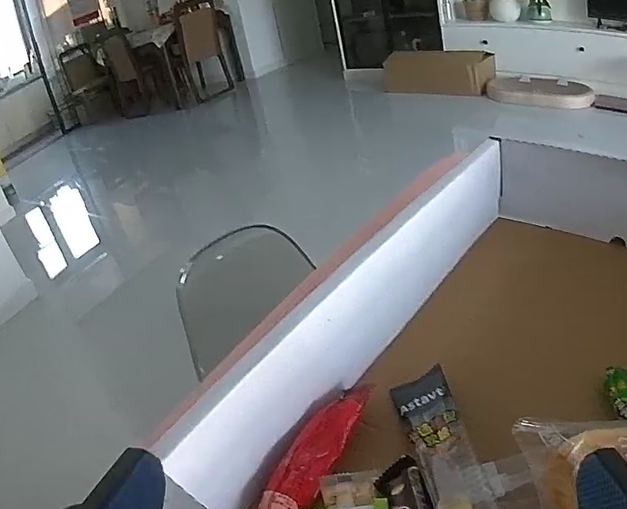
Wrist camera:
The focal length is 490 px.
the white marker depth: no white marker in this image
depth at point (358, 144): 232.6 cm
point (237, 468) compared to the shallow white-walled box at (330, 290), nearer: point (237, 468)
